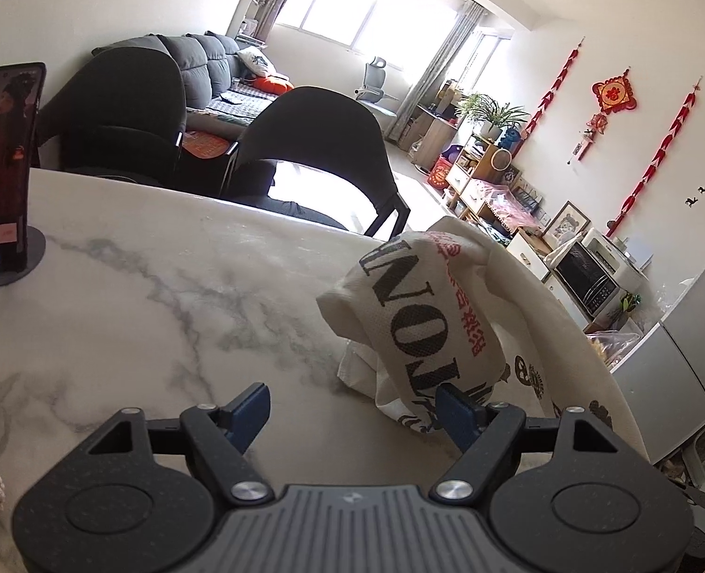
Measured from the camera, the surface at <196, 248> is 0.32 metres away.
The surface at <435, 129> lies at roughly 4.00 metres from the camera.
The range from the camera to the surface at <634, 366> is 1.21 metres.
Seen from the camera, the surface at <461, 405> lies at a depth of 0.11 metres.
